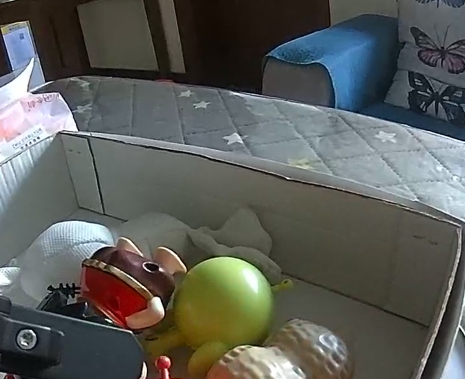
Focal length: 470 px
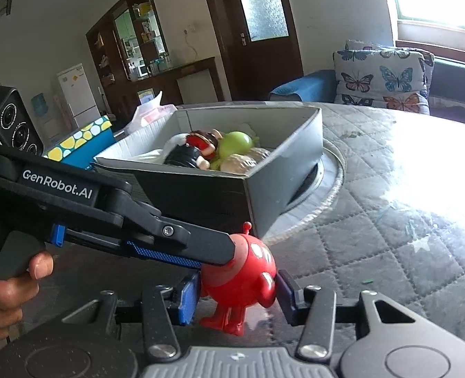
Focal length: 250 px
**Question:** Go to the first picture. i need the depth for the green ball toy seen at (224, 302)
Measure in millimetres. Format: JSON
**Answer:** {"value_mm": 210}

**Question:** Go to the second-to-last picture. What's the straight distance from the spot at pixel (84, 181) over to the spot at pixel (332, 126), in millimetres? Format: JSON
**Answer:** {"value_mm": 259}

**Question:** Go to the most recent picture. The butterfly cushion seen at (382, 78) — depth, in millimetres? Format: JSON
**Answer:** {"value_mm": 1236}

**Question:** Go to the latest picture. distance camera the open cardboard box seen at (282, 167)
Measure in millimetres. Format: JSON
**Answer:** {"value_mm": 238}

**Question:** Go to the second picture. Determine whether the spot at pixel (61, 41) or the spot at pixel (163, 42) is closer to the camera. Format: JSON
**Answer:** {"value": "spot at pixel (163, 42)"}

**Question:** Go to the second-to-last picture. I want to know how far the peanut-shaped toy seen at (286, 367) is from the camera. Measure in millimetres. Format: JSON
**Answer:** {"value_mm": 183}

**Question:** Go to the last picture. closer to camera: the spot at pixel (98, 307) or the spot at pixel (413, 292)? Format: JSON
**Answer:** {"value": "spot at pixel (98, 307)"}

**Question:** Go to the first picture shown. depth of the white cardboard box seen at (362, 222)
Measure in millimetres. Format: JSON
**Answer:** {"value_mm": 244}

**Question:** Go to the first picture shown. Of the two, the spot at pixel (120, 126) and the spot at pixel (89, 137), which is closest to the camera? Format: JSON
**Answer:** {"value": "spot at pixel (89, 137)"}

